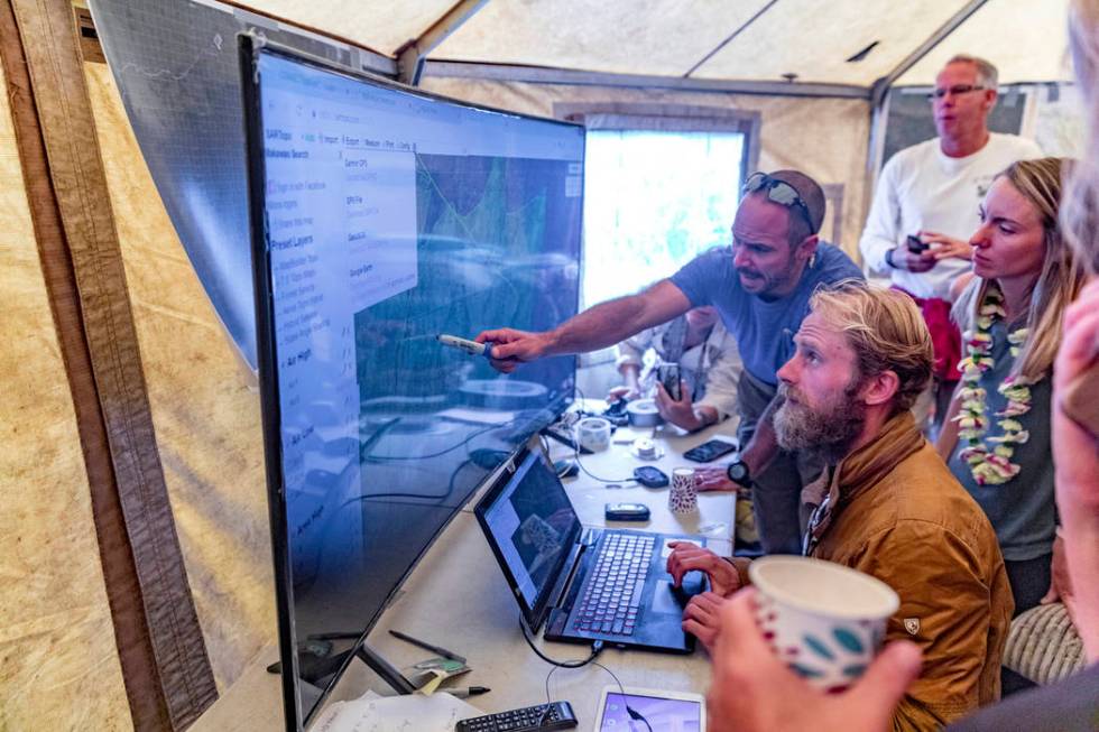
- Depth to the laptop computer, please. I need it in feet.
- 6.5 ft
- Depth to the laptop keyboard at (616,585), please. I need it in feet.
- 6.2 ft
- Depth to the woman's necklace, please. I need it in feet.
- 7.5 ft
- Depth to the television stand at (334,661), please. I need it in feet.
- 4.6 ft
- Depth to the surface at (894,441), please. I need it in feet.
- 5.6 ft
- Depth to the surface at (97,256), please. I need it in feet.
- 5.6 ft
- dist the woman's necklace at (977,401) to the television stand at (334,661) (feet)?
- 5.2 ft
